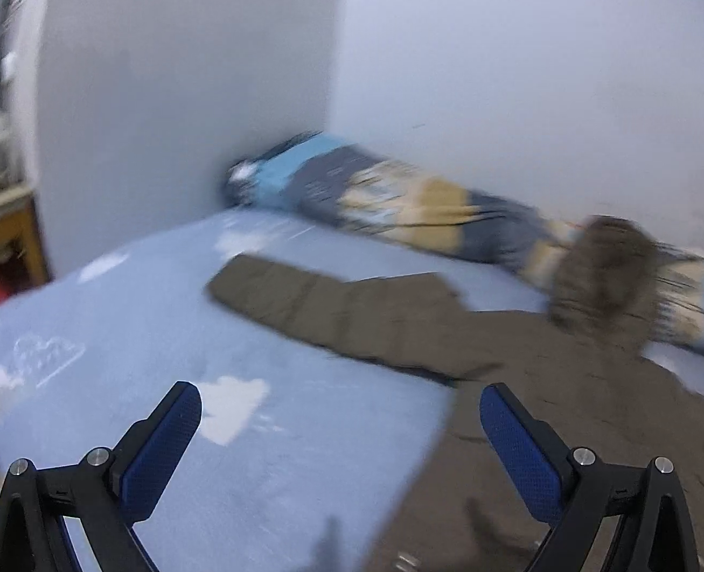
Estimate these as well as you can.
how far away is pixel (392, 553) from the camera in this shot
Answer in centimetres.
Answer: 17.3
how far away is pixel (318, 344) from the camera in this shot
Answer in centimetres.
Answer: 40.6
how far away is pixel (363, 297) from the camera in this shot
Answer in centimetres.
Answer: 48.3
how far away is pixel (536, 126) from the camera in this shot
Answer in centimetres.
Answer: 89.0
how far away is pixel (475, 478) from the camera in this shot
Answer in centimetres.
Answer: 22.7
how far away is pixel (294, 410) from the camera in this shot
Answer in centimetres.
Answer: 31.8
